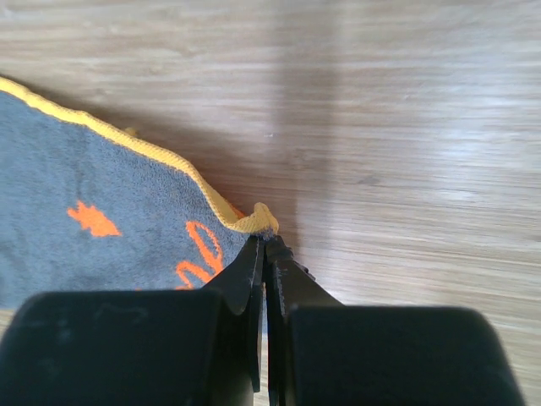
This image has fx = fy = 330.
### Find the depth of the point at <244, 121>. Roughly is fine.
~16 cm

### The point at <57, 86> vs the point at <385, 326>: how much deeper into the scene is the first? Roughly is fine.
~14 cm

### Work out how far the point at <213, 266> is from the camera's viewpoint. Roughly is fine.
~19 cm

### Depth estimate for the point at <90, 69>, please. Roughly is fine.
~16 cm

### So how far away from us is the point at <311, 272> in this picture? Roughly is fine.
~19 cm

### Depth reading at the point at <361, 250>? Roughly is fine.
~18 cm

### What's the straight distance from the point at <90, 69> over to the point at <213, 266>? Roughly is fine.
~12 cm

